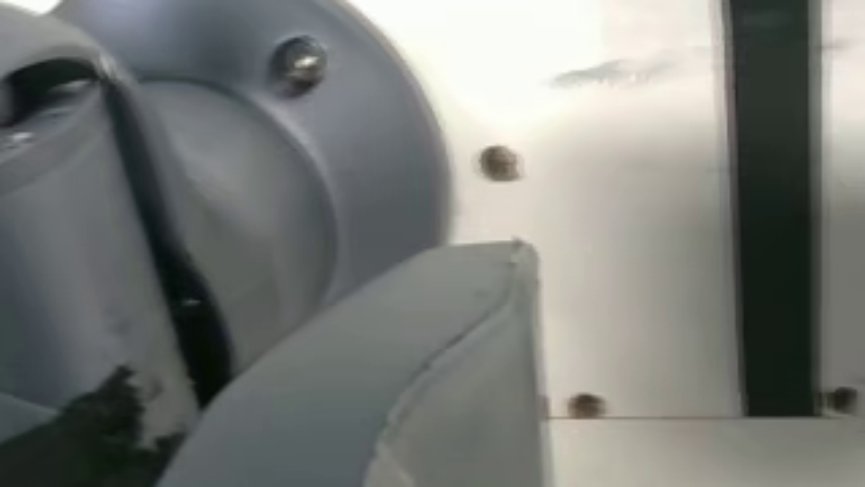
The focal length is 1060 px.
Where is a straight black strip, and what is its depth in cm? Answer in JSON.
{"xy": [769, 79], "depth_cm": 22.4}
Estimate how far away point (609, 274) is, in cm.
25.6
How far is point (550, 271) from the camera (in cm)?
25.9
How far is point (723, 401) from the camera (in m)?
0.27
